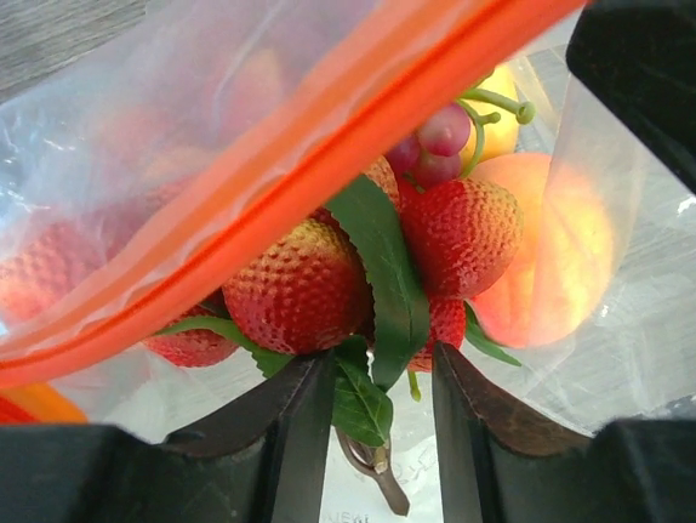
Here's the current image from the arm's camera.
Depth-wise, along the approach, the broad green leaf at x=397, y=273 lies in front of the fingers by 0.6 cm.
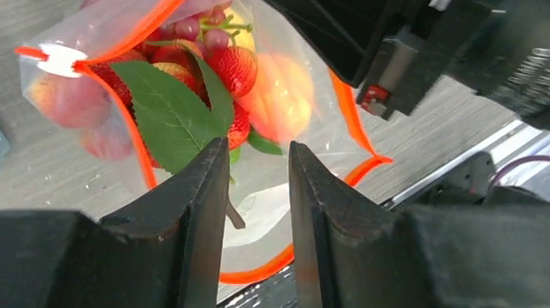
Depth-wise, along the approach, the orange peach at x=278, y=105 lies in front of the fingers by 10.2 cm.
